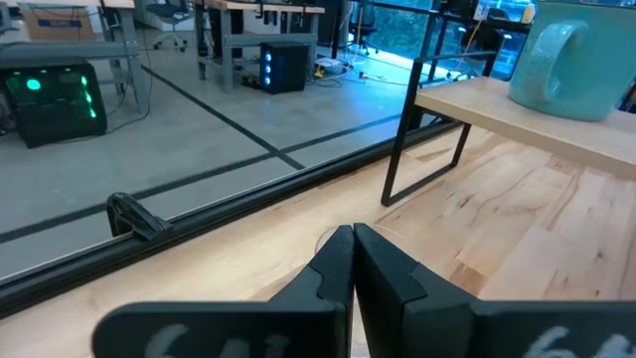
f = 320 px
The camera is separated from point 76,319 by 0.24 meters.
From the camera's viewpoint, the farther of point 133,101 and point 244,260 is point 133,101.
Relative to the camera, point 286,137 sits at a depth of 2.56 meters.
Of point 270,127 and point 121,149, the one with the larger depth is point 270,127.
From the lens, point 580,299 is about 0.32 meters away.
